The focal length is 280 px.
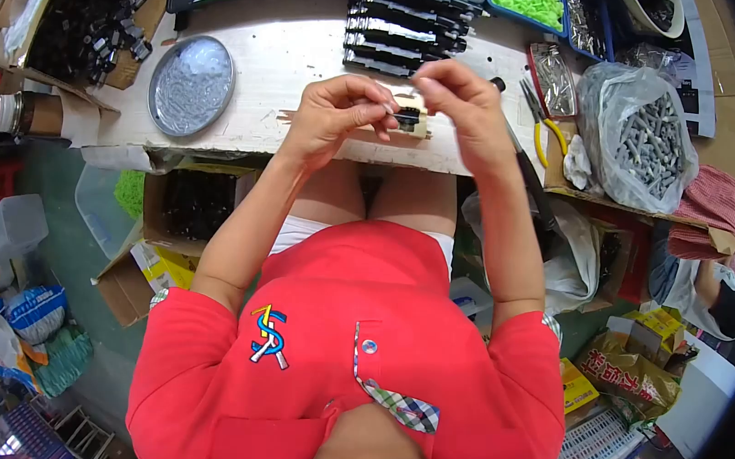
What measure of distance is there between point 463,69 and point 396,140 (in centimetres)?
14.7

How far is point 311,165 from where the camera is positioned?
26.4cm

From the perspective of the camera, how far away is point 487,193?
26.1cm

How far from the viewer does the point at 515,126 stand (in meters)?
0.341

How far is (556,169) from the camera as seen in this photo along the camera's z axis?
0.353m

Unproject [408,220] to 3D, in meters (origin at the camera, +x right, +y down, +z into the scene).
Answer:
(0.070, -0.015, 0.483)

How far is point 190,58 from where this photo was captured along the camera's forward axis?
271 mm

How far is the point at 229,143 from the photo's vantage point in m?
0.323

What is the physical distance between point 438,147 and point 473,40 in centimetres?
17.1

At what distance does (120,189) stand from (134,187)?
12.0 cm

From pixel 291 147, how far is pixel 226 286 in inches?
6.84

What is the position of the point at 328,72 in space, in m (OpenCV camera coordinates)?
(-0.046, -0.196, 0.311)

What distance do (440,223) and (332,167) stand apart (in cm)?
21.0

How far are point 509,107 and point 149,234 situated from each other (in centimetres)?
87.5

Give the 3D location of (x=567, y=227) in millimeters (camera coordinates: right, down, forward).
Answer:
(416, 6, 476)

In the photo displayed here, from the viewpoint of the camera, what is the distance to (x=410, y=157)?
343 millimetres

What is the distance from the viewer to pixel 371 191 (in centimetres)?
55.0

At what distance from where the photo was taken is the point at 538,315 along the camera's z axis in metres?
0.256
